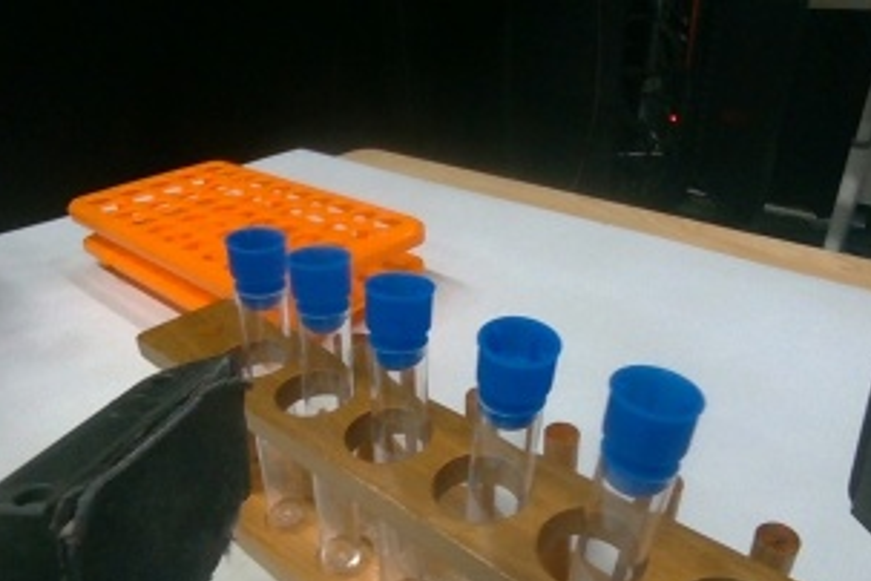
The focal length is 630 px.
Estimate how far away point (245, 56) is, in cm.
129.3
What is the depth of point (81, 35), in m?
1.014
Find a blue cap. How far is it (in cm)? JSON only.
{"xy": [518, 340], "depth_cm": 12.7}
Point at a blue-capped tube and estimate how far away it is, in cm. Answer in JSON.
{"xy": [254, 245], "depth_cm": 17.5}
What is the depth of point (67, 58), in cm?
100.3
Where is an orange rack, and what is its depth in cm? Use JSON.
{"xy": [156, 220], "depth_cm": 40.6}
